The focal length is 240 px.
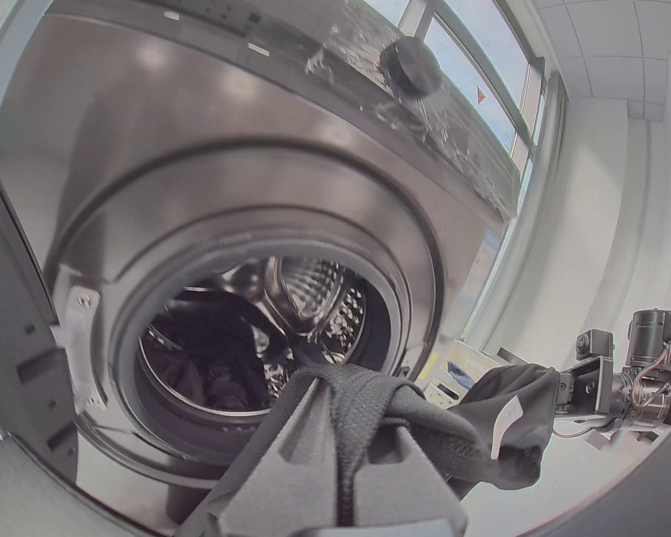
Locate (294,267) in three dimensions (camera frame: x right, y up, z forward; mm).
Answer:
(-91, 2, 537)

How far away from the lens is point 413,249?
0.263m

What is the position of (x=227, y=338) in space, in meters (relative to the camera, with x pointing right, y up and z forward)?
(-0.249, -0.165, 0.527)

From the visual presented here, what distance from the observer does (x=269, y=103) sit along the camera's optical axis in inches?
5.37

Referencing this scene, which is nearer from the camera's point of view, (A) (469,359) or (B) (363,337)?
(B) (363,337)

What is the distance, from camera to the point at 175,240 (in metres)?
0.151

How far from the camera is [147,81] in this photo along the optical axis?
97 mm

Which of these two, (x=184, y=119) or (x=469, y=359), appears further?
(x=469, y=359)

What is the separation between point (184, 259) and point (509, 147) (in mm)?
2393

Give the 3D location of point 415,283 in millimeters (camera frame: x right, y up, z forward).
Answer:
(98, -19, 288)

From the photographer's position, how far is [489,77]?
1.185 metres

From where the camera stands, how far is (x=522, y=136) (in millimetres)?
1590

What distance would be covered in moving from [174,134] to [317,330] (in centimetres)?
57.5

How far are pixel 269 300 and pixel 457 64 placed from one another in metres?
1.662

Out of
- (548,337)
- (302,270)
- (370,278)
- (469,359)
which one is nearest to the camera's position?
(370,278)

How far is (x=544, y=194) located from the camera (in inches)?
63.46

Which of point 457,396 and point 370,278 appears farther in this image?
point 457,396

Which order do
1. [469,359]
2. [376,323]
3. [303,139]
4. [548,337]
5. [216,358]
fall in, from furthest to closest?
[548,337] → [469,359] → [216,358] → [376,323] → [303,139]

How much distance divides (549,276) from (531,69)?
1.982 m

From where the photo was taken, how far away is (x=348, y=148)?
0.575 feet

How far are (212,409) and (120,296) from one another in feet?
0.815

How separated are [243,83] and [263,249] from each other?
11.9 cm

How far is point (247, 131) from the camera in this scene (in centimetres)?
14.0
